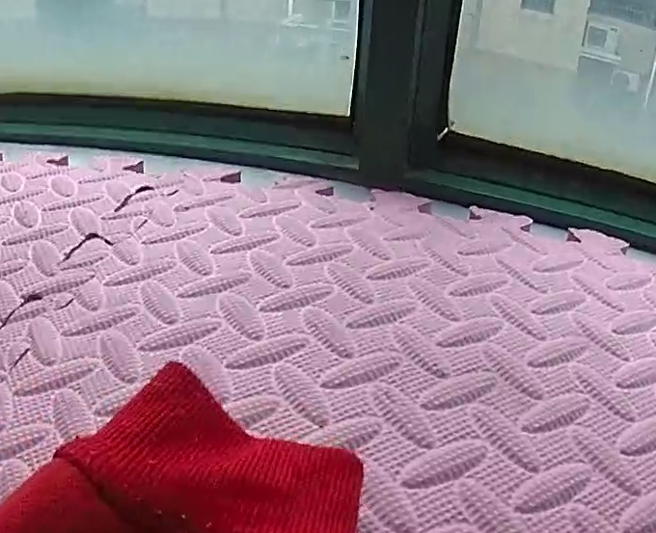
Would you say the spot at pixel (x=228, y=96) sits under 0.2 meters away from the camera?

No.

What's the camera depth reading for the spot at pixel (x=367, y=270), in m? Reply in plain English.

Estimated at 0.327 meters.

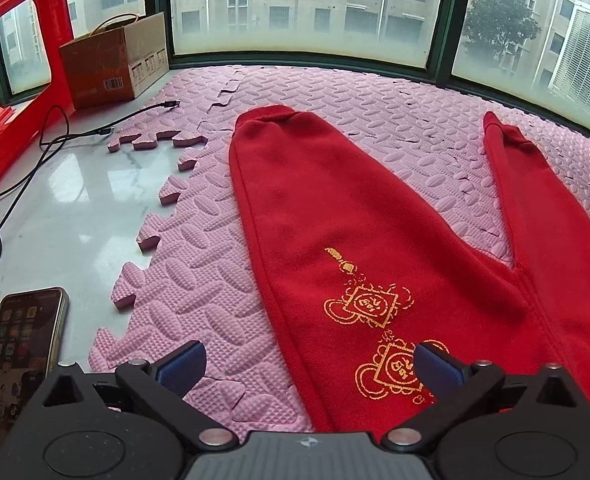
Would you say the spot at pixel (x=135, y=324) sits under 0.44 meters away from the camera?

Yes.

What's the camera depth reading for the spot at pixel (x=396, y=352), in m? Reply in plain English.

Estimated at 0.166 meters.

